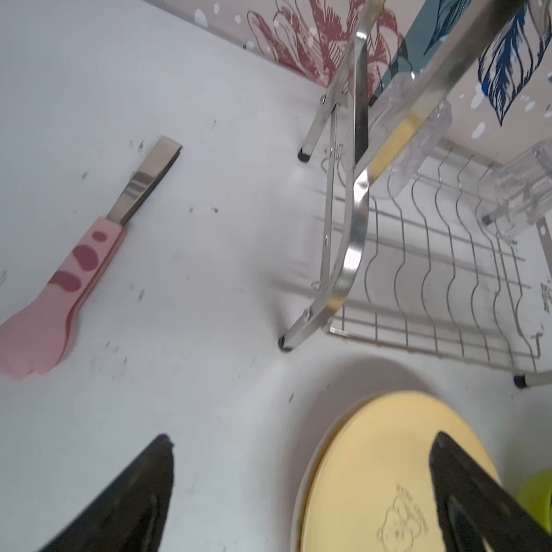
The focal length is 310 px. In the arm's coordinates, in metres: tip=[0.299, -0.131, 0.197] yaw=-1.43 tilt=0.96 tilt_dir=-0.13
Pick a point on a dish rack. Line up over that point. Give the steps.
Dish rack: at (426, 286)
Where the gripper would land: (213, 437)
Error right in the picture ≈ 0.243 m
Error up in the picture ≈ 0.157 m
Picture right, in the arm's axes = (cos(yaw), sin(yaw)) = (cos(-1.43), sin(-1.43)) = (0.140, -0.990)
Picture up, in the arm's axes = (-sin(yaw), cos(yaw)) = (0.990, 0.140)
Move = error right * picture right + error up * picture up = 0.243 * (0.140, -0.990) + 0.157 * (0.990, 0.140) = (0.189, -0.219) m
Target = tip + move = (0.299, -0.131) + (0.189, -0.219) = (0.488, -0.350) m
Distance to move = sqrt(0.189^2 + (-0.219)^2) = 0.289 m
Lined up already (within 0.02 m)? 0.289 >= 0.02, so no
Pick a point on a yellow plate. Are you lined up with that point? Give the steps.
Yellow plate: at (371, 508)
Where the gripper would land: (213, 437)
Error right in the picture ≈ 0.125 m
Error up in the picture ≈ -0.048 m
Picture right, in the arm's axes = (cos(yaw), sin(yaw)) = (cos(-1.43), sin(-1.43)) = (0.140, -0.990)
Picture up, in the arm's axes = (-sin(yaw), cos(yaw)) = (0.990, 0.140)
Move = error right * picture right + error up * picture up = 0.125 * (0.140, -0.990) + (-0.048) * (0.990, 0.140) = (-0.030, -0.130) m
Target = tip + move = (0.299, -0.131) + (-0.030, -0.130) = (0.269, -0.261) m
Distance to move = sqrt((-0.030)^2 + (-0.130)^2) = 0.133 m
Lined up (within 0.02 m)? 0.133 >= 0.02, so no
